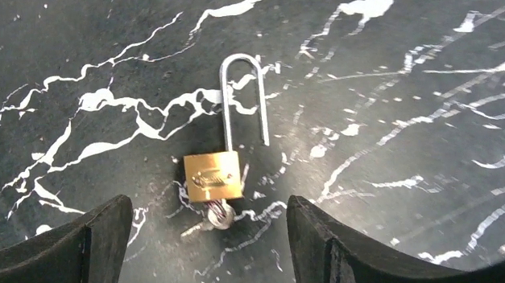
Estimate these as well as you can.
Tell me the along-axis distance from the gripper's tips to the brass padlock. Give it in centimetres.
3.7

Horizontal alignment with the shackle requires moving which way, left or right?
right

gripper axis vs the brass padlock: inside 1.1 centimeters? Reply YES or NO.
NO.

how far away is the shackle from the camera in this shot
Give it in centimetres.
19.6

